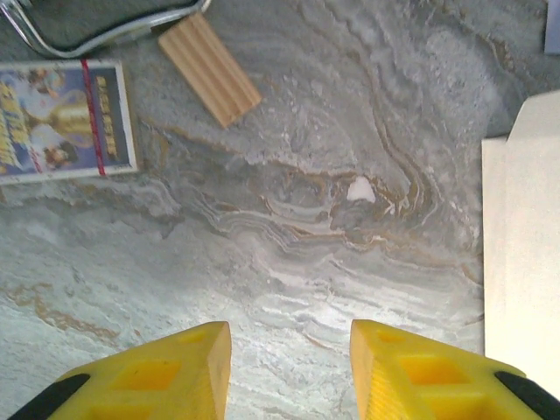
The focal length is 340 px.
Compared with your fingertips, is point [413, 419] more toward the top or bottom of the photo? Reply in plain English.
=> Point [413, 419] is nearer the bottom of the photo than the fingertips.
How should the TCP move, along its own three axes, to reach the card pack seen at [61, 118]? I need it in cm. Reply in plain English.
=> It's 11.9 cm left, 3.8 cm up and 11.1 cm forward in the gripper's frame.
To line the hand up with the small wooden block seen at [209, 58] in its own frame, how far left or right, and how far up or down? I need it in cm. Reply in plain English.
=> Shift 4.6 cm left and 6.6 cm up.
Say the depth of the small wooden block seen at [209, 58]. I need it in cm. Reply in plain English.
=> I'd say 19.6 cm.
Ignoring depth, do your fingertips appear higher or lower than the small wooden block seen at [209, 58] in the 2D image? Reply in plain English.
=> The fingertips are lower in the 2D image.
